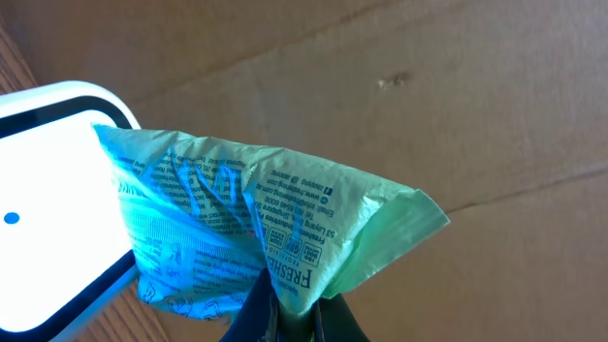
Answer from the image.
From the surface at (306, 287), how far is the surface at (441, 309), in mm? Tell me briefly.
It's about 201 mm.
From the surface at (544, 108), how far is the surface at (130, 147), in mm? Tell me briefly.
It's about 232 mm.
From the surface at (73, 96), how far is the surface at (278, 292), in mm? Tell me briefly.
It's about 116 mm.
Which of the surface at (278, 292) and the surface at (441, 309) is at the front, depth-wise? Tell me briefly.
I'd say the surface at (278, 292).
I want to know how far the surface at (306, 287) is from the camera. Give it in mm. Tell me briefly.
It's roughly 76 mm from the lens.
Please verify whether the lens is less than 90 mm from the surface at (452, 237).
Nope
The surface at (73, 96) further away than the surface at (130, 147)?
Yep
